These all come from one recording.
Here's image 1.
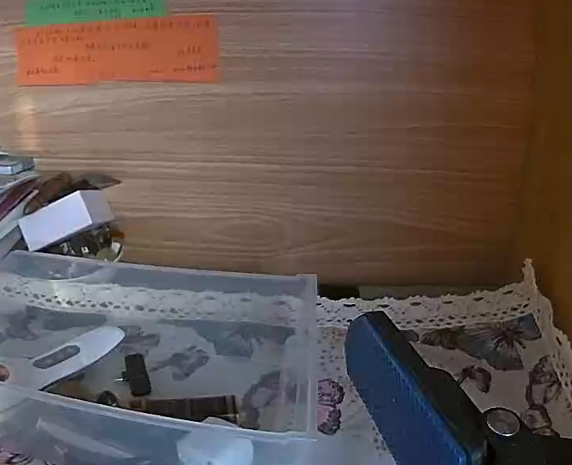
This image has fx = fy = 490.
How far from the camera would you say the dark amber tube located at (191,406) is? about 323 millimetres
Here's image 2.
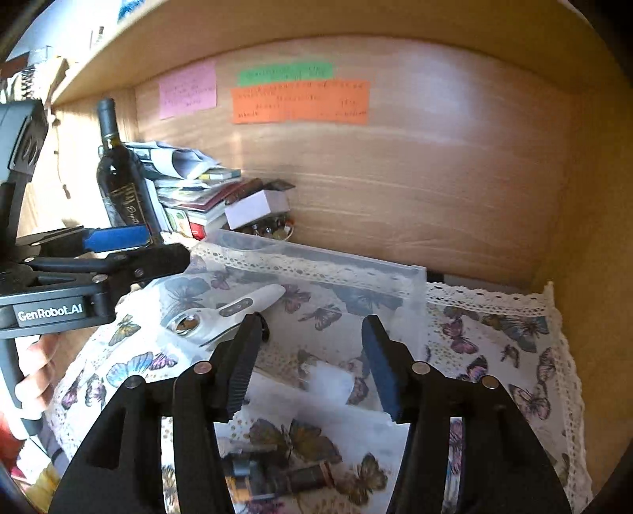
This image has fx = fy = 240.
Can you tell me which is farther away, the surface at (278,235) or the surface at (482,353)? the surface at (278,235)
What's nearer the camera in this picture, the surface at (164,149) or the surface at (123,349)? the surface at (123,349)
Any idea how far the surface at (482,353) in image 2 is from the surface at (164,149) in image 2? about 463 millimetres
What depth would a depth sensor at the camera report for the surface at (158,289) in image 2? about 298 millimetres
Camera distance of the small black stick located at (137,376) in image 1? about 354 millimetres
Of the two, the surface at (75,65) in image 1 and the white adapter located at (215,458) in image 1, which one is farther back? the surface at (75,65) in image 1
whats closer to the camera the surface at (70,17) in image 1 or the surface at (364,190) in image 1 the surface at (70,17) in image 1
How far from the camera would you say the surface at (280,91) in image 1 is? about 441 millimetres
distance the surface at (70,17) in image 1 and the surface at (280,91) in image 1 about 210 millimetres
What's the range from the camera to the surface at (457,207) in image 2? about 294 millimetres
